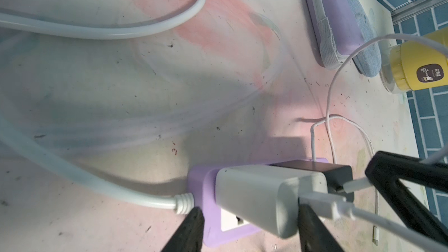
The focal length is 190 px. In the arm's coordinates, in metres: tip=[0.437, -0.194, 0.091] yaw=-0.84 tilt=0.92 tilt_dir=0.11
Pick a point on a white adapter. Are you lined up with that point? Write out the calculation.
White adapter: at (258, 191)
Going straight down, the gripper lands at: (230, 200)
Offset right in the picture ≈ 0.005 m
Offset up in the picture ≈ 0.007 m
Picture right, in the arm's axes = (cos(yaw), sin(yaw)) = (cos(-0.84), sin(-0.84)) = (0.667, -0.745)
Picture up, in the arm's axes = (-sin(yaw), cos(yaw)) = (0.745, 0.667)
Move = offset right · picture right + offset up · picture up = 0.005 · (0.667, -0.745) + 0.007 · (0.745, 0.667) = (0.009, 0.001) m
Goal = tip + move = (0.437, -0.194) + (0.009, 0.001) = (0.446, -0.193) m
Distance to move = √(0.009² + 0.001²) = 0.009 m
Lined up (within 0.02 m)? 0.009 < 0.02, so yes
